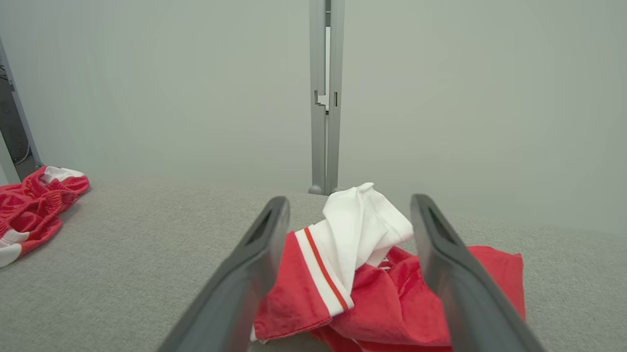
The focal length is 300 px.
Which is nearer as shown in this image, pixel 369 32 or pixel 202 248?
pixel 202 248

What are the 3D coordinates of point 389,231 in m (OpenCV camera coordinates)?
(0.067, 0.049, 0.262)

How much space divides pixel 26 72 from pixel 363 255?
1.270 meters

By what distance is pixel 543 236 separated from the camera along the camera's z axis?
1.323 feet

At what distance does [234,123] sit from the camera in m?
0.867

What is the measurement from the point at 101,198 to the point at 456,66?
0.740m

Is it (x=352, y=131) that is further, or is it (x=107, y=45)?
(x=107, y=45)

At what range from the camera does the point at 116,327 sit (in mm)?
271

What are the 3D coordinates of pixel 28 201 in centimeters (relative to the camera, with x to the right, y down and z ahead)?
(-39.1, 3.5, 43.3)

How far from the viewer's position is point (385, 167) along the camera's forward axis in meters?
0.794

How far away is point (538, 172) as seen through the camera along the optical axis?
691 millimetres

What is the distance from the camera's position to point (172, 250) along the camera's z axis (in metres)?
0.368

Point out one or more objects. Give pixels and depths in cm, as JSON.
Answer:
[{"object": "garment", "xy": [376, 293], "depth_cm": 21.4}]

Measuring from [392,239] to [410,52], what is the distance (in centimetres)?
56.3

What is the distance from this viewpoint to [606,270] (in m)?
0.330

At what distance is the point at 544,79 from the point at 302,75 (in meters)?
0.554

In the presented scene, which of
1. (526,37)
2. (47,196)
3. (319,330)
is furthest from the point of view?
(526,37)

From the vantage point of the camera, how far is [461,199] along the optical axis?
0.765m
